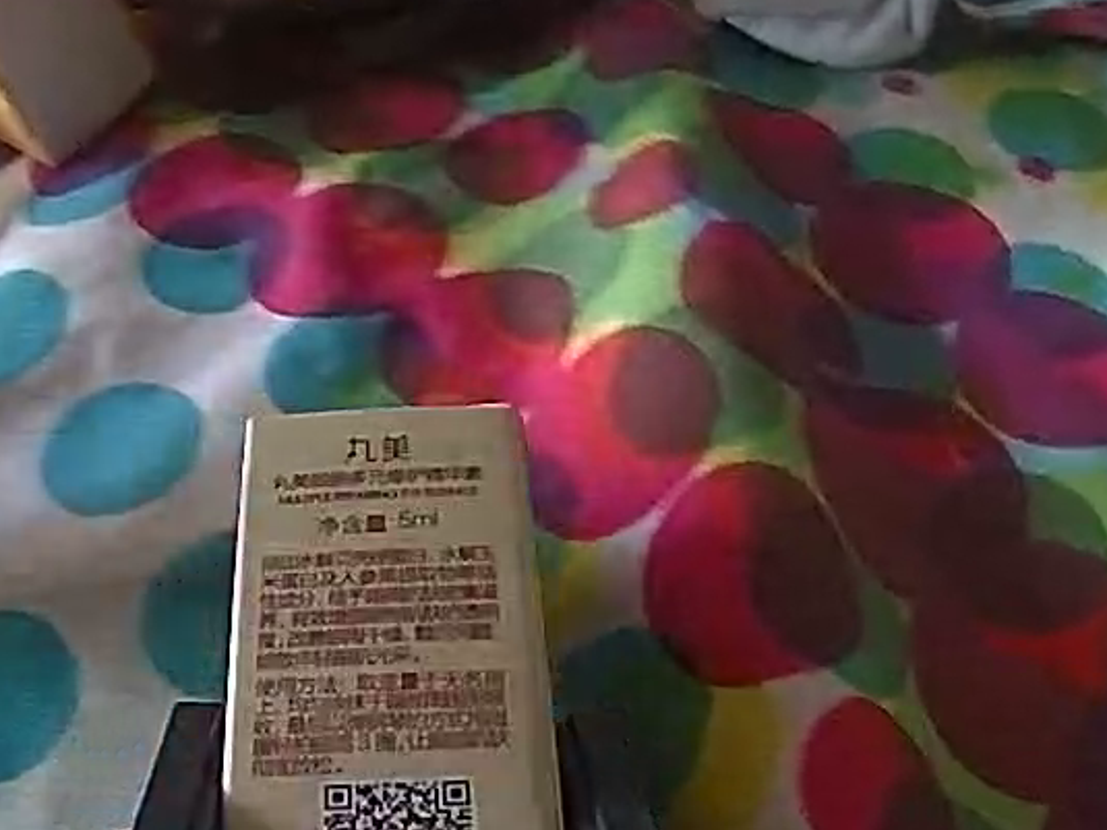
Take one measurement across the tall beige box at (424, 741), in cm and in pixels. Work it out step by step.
Real span: about 2.8 cm
Endpoints: (225, 747), (553, 738)
Span in the image = sqrt((553 - 225)^2 + (747 - 738)^2) = 328 px
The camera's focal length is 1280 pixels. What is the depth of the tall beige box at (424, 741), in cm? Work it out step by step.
Depth = focal length * real span / span in the image = 1280 * 2.8 / 328 = 10.9 cm
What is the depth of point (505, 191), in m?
0.201
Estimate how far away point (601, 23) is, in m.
0.229
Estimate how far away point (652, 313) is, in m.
0.170
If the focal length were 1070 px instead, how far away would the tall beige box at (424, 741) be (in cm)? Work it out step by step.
Depth = focal length * real span / span in the image = 1070 * 2.8 / 328 = 9.1 cm
